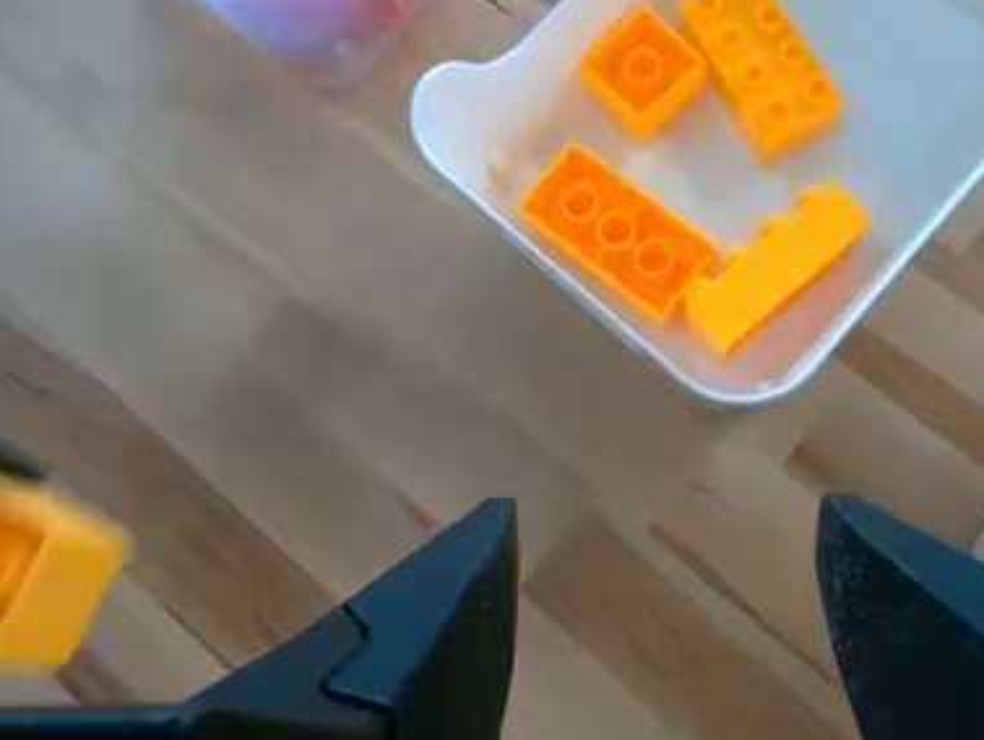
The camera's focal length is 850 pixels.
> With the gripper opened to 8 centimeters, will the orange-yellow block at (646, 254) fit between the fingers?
yes
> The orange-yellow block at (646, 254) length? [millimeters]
It comes to about 64 millimeters.
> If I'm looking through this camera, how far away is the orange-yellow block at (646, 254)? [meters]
0.290 meters or so.
